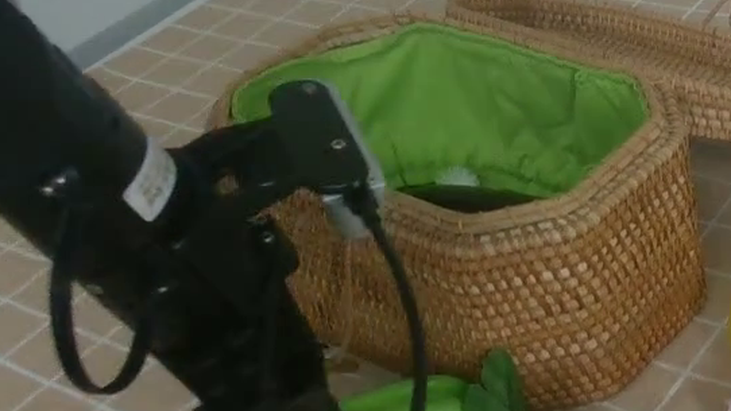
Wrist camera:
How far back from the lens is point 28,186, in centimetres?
The camera is 45.3 centimetres from point 28,186.
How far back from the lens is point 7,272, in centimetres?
The camera is 88.2 centimetres from point 7,272.
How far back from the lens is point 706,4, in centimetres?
The camera is 95.2 centimetres from point 706,4.
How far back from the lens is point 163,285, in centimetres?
The camera is 48.5 centimetres from point 163,285.
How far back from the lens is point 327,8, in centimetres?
The camera is 111.4 centimetres from point 327,8.
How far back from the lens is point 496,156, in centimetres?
The camera is 74.8 centimetres from point 496,156.
